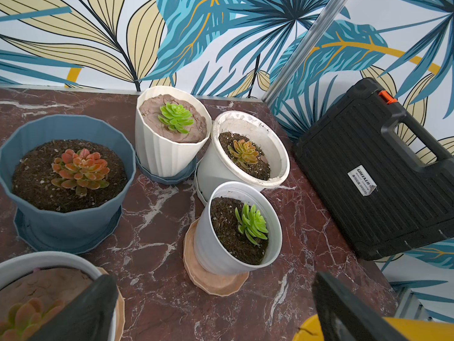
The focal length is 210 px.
end effector tip to the pinkish succulent at (82, 169) distance:
23.2 centimetres.
the white pot at (215, 259) depth estimate:
29.3 centimetres.
distance, fingertips to the dark soil at (250, 252):
24.2 centimetres.
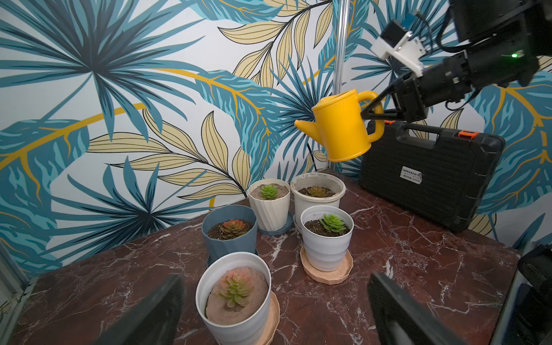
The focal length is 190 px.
end effector tip to the green succulent at (332, 223) distance:
42.2 centimetres.
the yellow watering can at (338, 130) depth estimate:
38.4 centimetres.
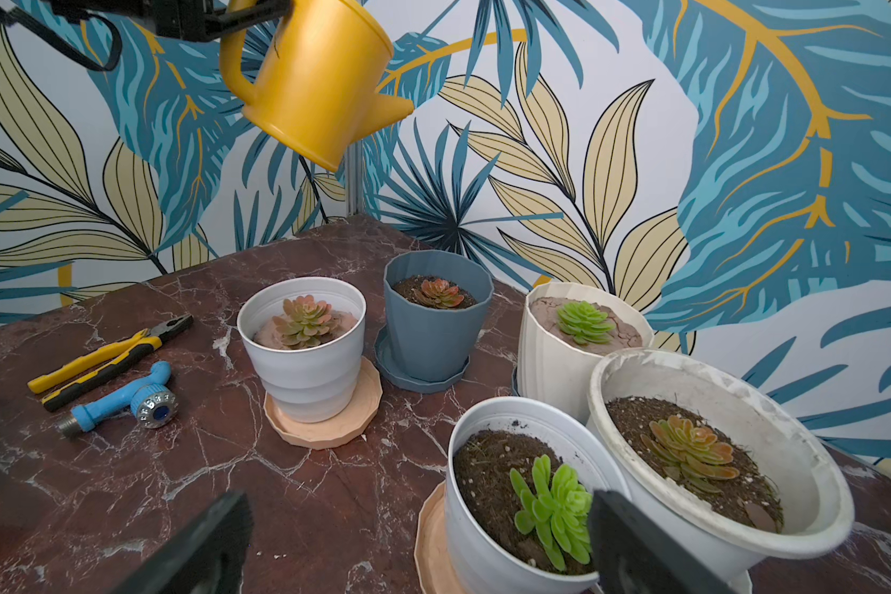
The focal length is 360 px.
end effector tip to the smooth yellow plastic watering can at (311, 99) distance:
26.5 centimetres.
the green succulent at (553, 514) depth estimate:
24.1 centimetres.
